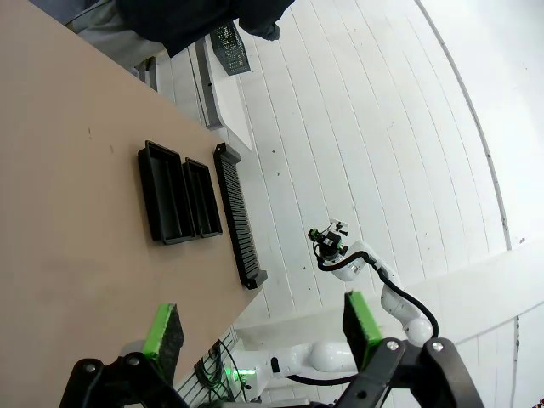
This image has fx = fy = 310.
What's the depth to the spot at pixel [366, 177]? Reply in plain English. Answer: Somewhere near 2.03 m.
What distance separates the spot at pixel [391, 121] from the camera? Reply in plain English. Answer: Estimated at 2.02 m.
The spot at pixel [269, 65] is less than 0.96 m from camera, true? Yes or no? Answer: no
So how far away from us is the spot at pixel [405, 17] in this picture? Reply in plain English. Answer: That's 2.04 m.
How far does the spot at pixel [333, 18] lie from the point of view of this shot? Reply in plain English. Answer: About 2.16 m.
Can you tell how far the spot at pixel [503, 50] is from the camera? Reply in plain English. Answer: The spot at pixel [503, 50] sits about 1.84 m away.
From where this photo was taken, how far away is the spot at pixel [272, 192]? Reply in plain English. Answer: About 2.16 m from the camera.
